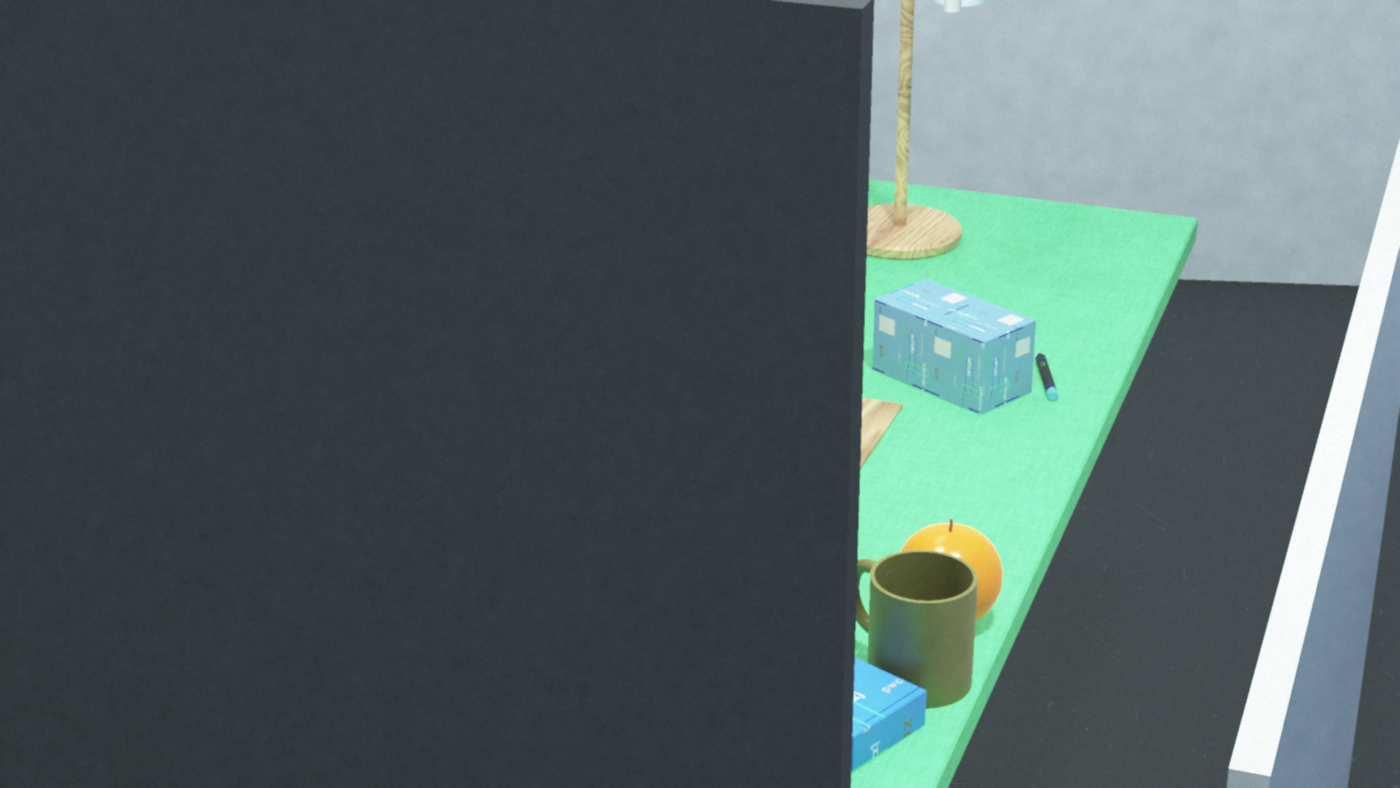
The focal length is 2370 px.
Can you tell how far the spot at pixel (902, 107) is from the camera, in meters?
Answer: approx. 2.32 m
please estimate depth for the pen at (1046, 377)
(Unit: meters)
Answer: approx. 2.06 m
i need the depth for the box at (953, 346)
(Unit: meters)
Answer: approx. 2.01 m
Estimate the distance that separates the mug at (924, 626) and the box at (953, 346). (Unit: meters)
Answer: approx. 0.48 m
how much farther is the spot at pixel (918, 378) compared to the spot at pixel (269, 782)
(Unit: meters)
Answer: approx. 0.70 m
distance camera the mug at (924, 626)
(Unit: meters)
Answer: approx. 1.57 m
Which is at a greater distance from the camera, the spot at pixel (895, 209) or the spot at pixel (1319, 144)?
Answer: the spot at pixel (1319, 144)
